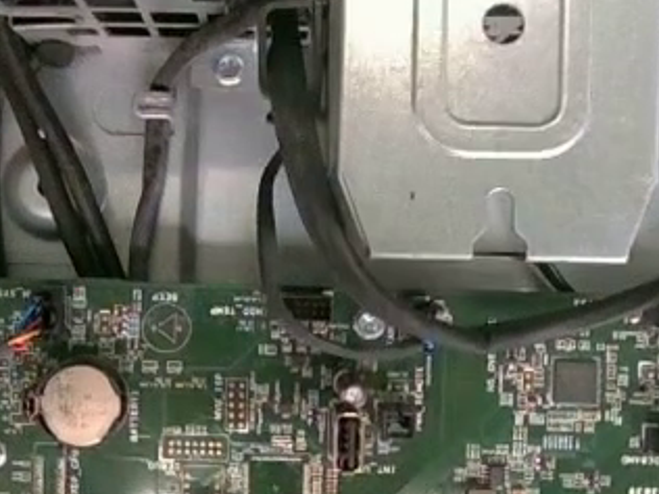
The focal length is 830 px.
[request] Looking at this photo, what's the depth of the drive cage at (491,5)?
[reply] 127 mm.
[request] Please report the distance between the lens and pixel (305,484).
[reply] 208 mm.
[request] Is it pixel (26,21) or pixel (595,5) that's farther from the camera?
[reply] Pixel (26,21).
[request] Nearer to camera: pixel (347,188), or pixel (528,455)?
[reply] Pixel (347,188).
